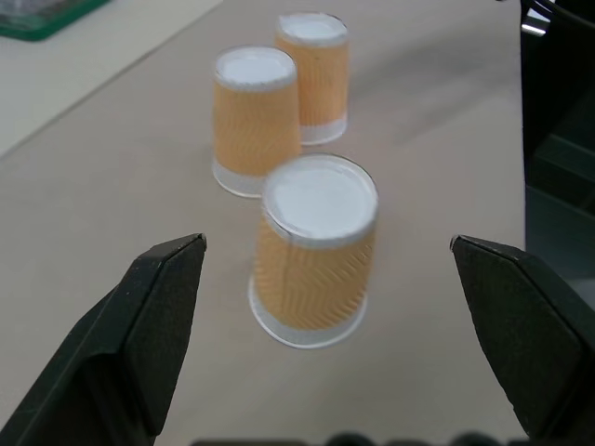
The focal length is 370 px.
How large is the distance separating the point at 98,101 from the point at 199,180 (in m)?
0.151

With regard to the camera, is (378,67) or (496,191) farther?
(378,67)

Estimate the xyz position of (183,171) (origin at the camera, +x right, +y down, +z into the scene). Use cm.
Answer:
(-8.9, -4.1, 28.5)

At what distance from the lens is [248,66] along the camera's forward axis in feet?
0.752

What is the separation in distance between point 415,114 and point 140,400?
344 mm

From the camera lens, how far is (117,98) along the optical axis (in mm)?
344

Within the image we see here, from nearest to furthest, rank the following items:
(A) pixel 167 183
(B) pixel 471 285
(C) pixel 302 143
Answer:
(B) pixel 471 285 → (A) pixel 167 183 → (C) pixel 302 143

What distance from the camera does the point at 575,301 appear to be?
0.213 feet

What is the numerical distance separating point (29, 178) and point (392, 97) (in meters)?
0.324

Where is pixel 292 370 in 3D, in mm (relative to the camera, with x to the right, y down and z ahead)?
(-3, 76, 191)

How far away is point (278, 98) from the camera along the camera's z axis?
232mm

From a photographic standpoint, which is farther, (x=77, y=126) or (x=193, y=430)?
(x=77, y=126)

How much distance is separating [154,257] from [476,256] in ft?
0.246

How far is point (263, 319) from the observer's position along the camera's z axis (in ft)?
0.652

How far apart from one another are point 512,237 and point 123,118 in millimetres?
331

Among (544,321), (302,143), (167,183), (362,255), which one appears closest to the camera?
(544,321)

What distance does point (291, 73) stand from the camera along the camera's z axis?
0.230 m

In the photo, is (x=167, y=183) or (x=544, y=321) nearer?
(x=544, y=321)

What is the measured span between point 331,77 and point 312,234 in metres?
0.180

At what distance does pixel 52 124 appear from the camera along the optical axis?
0.315m

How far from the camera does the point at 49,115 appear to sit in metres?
0.323

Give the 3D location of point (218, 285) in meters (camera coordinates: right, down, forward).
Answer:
(-0.047, 0.037, 0.220)

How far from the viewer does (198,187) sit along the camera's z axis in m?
0.275
